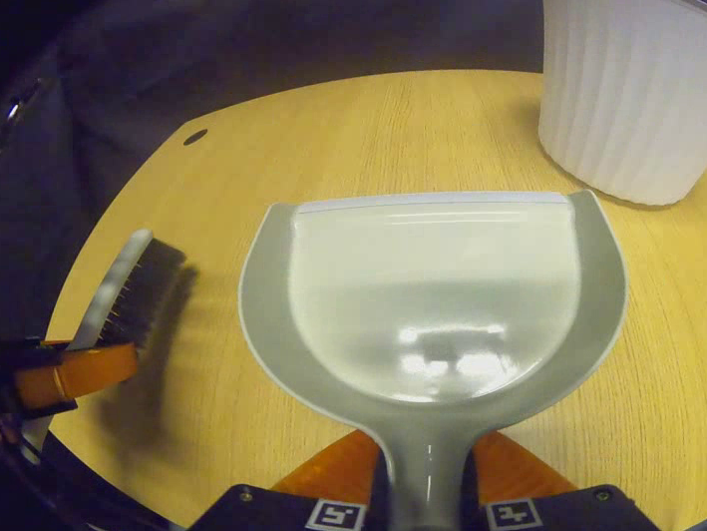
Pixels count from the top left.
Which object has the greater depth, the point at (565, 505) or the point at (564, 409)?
the point at (564, 409)

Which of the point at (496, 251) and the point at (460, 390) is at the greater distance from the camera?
the point at (496, 251)

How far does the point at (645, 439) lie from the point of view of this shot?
0.095 metres

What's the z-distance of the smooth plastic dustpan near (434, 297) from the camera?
0.165 metres

